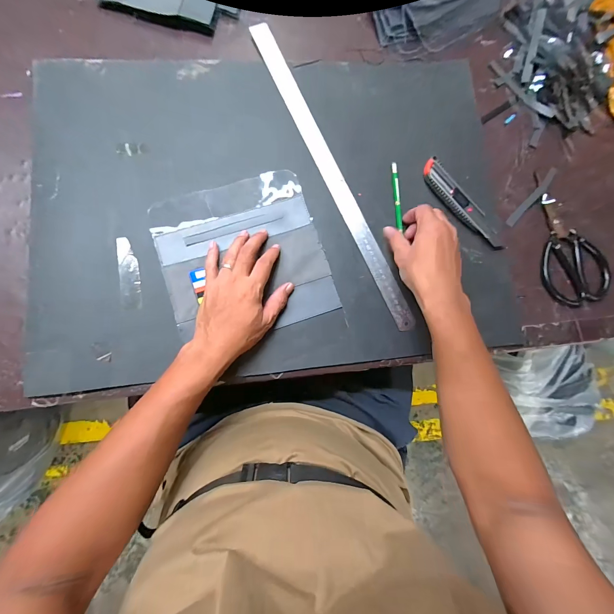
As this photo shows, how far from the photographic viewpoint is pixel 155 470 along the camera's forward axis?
302 millimetres

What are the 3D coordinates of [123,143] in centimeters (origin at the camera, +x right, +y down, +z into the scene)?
(-26.5, -23.6, 41.7)

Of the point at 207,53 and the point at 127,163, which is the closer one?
the point at 127,163

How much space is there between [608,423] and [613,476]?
24.6 centimetres

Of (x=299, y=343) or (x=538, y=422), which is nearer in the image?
(x=299, y=343)

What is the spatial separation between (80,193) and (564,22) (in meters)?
0.842

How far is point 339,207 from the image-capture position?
0.432 meters

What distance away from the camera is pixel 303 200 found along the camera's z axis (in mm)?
421

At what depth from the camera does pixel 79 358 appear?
37.2 centimetres

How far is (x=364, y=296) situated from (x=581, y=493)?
1594mm

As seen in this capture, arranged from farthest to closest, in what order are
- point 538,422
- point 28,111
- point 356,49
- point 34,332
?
1. point 538,422
2. point 356,49
3. point 28,111
4. point 34,332

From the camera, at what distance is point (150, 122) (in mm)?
424

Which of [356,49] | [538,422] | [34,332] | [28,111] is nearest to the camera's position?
[34,332]

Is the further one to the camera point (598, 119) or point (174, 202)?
point (598, 119)

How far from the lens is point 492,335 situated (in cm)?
43.0

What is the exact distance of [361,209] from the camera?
43.5 cm

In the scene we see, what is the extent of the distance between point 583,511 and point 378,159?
169.6cm

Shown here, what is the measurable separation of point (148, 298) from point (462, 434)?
429 mm

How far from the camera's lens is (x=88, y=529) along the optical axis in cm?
25.6

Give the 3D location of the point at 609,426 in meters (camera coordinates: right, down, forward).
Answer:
(1.268, 0.501, 1.210)

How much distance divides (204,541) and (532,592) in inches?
10.43

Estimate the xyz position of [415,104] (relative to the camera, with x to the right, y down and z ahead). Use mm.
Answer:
(179, -334, 475)

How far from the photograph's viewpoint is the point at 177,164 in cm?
42.0
